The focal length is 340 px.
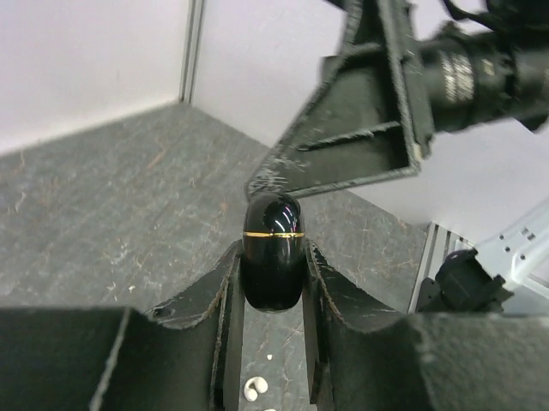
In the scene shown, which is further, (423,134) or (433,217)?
(433,217)

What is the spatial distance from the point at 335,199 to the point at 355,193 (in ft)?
0.329

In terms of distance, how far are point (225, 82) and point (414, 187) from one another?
53.8 cm

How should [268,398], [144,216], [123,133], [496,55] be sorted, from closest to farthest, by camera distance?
[496,55], [268,398], [144,216], [123,133]

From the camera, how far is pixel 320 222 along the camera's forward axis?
66.8cm

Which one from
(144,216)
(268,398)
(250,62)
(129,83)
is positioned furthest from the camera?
(250,62)

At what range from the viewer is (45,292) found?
408 millimetres

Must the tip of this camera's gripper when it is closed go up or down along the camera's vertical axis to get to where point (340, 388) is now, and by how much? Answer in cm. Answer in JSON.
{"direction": "down", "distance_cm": 1.7}

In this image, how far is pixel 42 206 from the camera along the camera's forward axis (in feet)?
1.656

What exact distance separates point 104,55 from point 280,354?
656 millimetres

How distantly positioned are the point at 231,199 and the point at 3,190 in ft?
1.171

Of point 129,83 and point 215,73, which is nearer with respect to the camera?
point 129,83

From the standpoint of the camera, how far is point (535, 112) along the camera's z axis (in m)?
0.206

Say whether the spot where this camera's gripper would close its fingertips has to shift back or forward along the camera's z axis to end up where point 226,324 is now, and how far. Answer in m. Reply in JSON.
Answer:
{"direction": "back", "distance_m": 0.066}

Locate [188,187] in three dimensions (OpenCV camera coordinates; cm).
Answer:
(-17.2, -3.6, 63.4)

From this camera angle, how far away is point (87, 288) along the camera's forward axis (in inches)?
16.83

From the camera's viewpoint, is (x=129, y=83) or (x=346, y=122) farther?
(x=129, y=83)

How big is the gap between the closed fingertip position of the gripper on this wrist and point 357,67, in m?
0.096

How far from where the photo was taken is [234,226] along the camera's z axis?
59.1cm

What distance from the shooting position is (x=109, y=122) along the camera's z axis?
0.731 m

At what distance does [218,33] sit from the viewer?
32.16 inches

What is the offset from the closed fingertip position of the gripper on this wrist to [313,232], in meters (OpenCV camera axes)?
(0.066, 0.030, 0.489)

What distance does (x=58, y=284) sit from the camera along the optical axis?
41.9 centimetres

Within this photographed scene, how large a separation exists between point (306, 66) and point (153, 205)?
454 millimetres

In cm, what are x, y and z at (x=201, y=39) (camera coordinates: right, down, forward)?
(-19.8, -42.4, 84.6)

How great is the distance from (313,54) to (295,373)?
24.85 inches

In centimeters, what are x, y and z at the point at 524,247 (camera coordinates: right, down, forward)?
(30.5, 5.1, 41.4)
